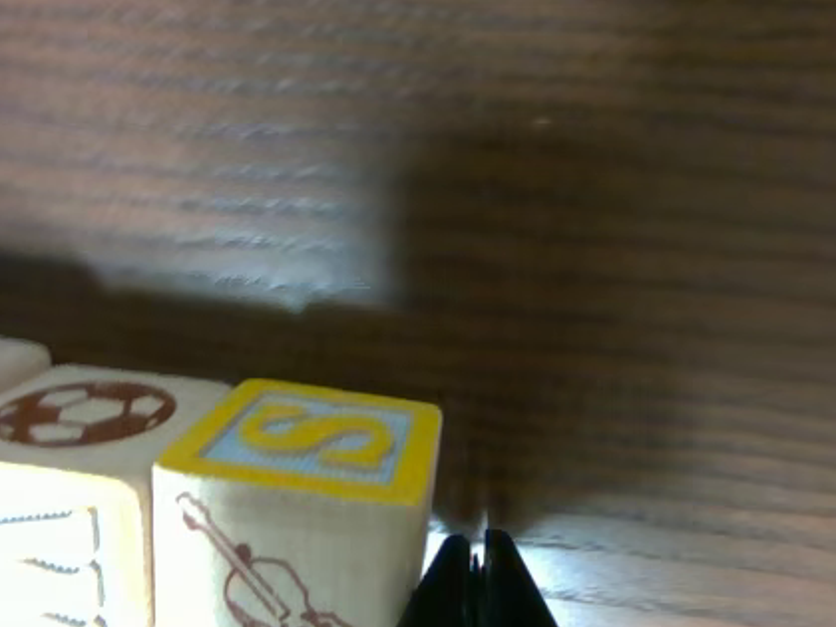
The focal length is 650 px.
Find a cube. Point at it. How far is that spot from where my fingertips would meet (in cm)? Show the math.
Where the fingertips would meet: at (462, 588), depth ≈ 9.5 cm
Cube: at (295, 480), depth ≈ 7.3 cm
Ahead = object depth - fingertip depth = 7.3 - 9.5 = -2.2 cm
Right of the fingertips ≈ -1.9 cm
Down from the fingertips ≈ -2.0 cm
Total distance = √(ahead² + right² + down²) = √((-2.2)² + (-1.9)² + (-2.0)²) = 3.5 cm
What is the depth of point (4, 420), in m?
0.08
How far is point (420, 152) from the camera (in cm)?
8.6
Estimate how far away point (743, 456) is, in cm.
9.6
